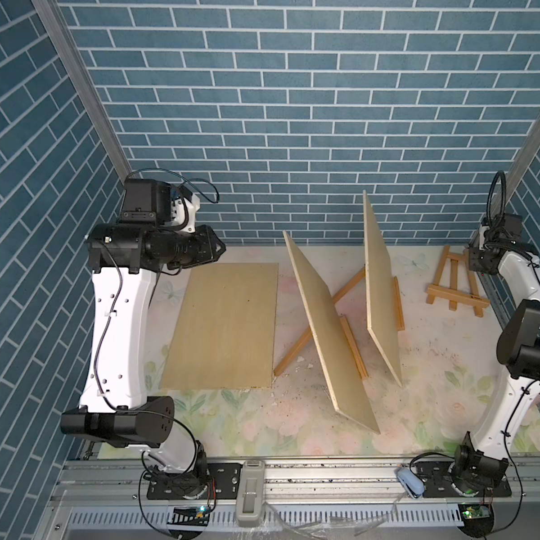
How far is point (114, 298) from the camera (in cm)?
41.7
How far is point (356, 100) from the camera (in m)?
0.869
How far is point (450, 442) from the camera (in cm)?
81.7
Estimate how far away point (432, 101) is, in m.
0.867
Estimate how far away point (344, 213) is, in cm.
116.3
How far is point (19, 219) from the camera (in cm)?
65.0
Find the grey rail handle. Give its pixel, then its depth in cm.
(251, 492), 72.1 cm
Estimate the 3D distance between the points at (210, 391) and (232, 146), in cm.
69.3
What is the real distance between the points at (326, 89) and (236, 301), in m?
0.668
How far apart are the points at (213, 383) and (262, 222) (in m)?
0.574
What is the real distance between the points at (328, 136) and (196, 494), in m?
0.942
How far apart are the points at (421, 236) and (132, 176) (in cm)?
101.0
